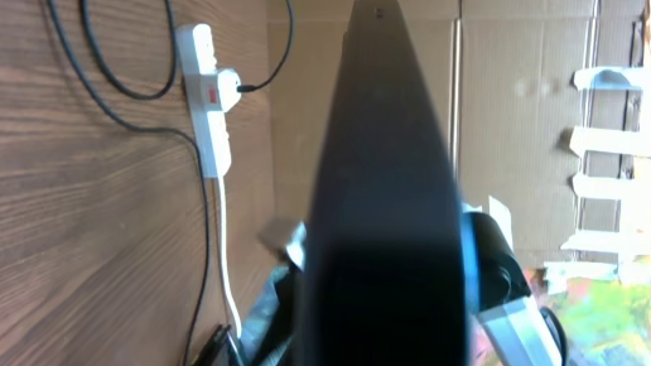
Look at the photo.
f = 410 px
1. is point (641, 234) more distant from the lens than point (544, 356)
True or false?
True.
2. is point (250, 154) more distant from the lens than point (527, 271)
True or false?
False.
3. is point (192, 211) more distant from the lens than point (310, 39)
True or false?
False.
4. How far is point (250, 154) located from point (420, 48)?
The Euclidean distance from point (250, 154) to point (420, 48) measures 17.9 inches.
5. Based on this photo, what's the distance between point (544, 356) and point (192, 211)?
The actual distance between point (544, 356) and point (192, 211) is close to 17.3 inches.
6. Give me the range from the camera to point (420, 48).
The range from the camera to point (420, 48) is 36.2 inches.
